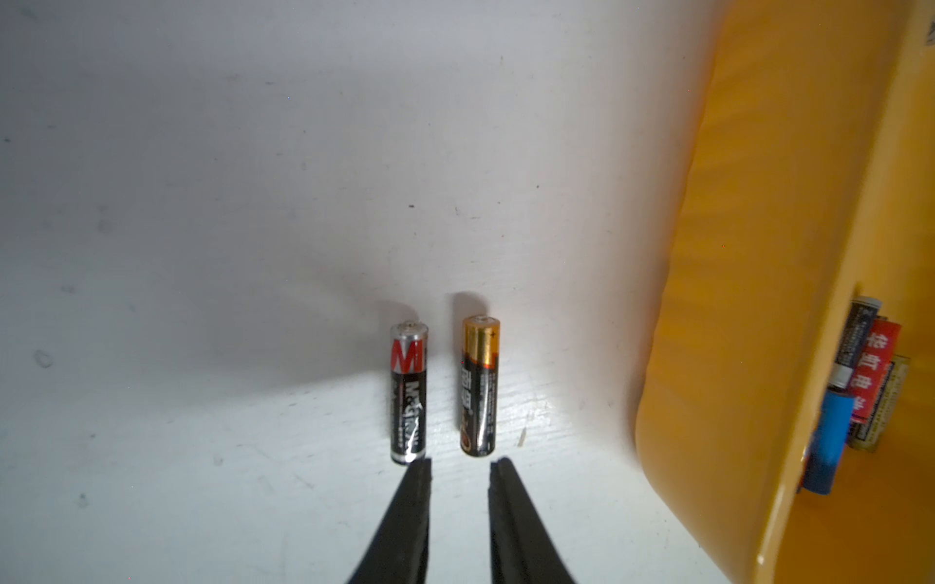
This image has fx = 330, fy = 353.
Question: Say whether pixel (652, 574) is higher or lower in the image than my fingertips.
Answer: lower

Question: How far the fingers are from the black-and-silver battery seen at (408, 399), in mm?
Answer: 31

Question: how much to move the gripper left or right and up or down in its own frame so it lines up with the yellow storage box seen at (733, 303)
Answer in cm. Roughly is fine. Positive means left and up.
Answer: (-8, 4)

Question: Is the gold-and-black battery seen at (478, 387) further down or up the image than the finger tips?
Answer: up

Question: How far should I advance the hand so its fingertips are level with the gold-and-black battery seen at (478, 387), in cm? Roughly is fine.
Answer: 3

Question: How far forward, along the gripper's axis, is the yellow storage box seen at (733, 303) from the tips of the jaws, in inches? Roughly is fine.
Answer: 1

